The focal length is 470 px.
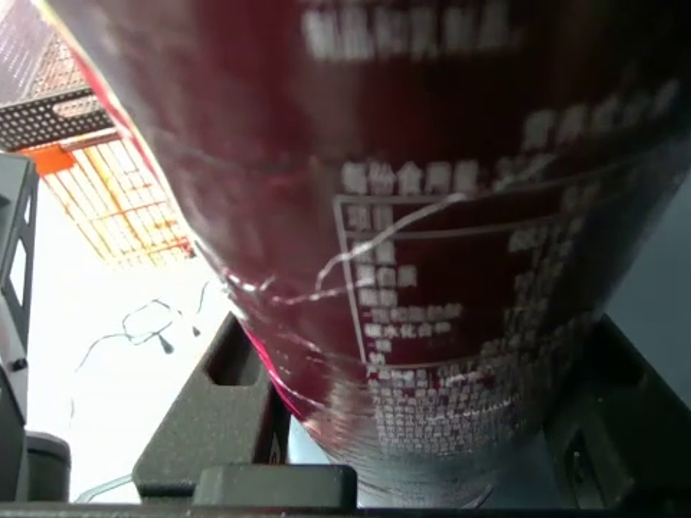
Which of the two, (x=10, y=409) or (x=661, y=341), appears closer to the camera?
(x=661, y=341)

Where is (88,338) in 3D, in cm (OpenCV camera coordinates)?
(-73.6, 23.0, 140.1)

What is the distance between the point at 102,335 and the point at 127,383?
0.20 m

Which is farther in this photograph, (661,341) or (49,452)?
(49,452)

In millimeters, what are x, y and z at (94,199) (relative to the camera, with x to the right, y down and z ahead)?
(-412, -99, 800)

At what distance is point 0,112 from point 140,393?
796mm

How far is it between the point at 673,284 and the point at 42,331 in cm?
164.1

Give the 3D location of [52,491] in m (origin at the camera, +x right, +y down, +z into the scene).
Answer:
(-0.244, 0.195, 0.407)

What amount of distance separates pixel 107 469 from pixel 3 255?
862mm

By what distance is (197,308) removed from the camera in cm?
133.2

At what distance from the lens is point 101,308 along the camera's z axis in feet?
4.79

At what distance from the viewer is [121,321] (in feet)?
4.59

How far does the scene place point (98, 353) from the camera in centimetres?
135.4

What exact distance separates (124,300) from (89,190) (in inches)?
29.80

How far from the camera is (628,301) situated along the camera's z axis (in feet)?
0.80

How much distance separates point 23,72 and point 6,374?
2.006ft

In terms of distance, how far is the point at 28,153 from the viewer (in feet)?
2.23

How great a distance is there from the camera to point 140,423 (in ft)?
3.83

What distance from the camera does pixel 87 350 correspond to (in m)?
1.37

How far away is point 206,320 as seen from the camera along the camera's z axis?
1.29 metres
